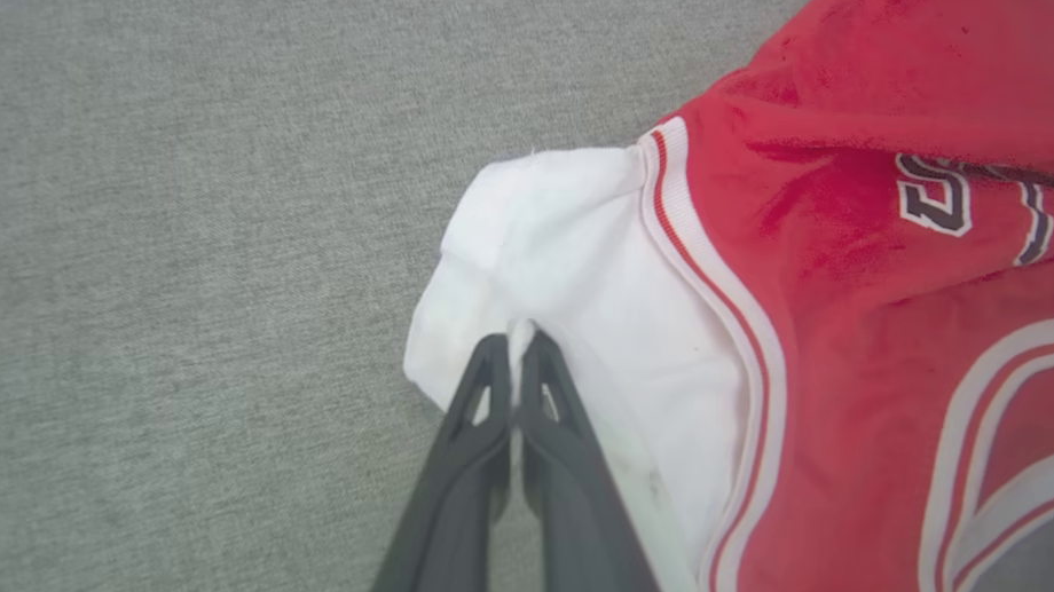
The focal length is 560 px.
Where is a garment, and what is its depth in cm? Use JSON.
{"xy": [839, 396], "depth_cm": 16.4}
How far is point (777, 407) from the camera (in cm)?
15.8
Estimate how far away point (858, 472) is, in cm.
16.3
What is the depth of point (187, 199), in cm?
15.8
